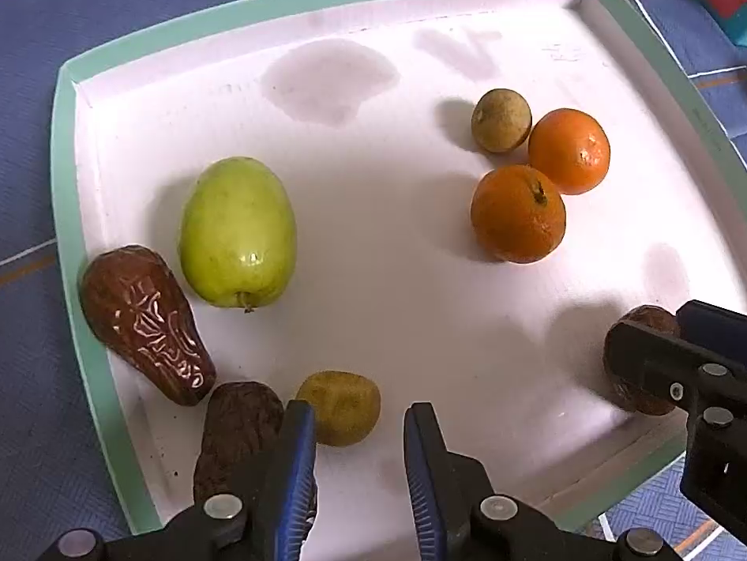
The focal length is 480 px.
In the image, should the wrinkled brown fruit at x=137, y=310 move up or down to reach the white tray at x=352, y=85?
Up

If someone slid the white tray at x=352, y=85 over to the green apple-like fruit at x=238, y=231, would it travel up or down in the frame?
Down

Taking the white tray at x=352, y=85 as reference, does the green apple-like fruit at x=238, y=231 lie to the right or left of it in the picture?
Left

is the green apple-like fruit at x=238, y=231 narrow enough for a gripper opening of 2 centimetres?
Nope

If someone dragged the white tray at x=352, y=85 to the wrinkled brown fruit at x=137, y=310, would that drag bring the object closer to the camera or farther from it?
Closer

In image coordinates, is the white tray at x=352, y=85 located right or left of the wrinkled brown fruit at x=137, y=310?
Right

